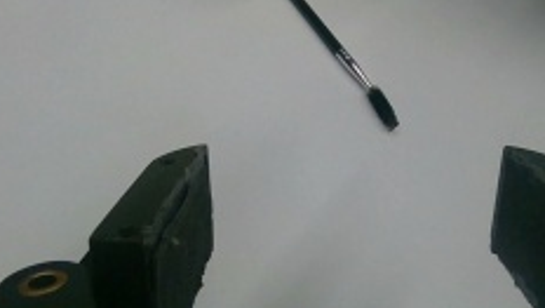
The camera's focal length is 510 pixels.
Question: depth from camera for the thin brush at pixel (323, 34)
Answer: About 11.3 inches from the camera.

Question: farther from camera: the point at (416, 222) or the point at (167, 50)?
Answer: I'd go with the point at (167, 50).

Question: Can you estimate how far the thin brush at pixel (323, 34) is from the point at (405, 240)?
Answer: About 5.1 inches.

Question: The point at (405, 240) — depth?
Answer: It's 8.4 inches away.

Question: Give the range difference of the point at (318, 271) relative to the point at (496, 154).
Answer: -2.0 inches, approximately.

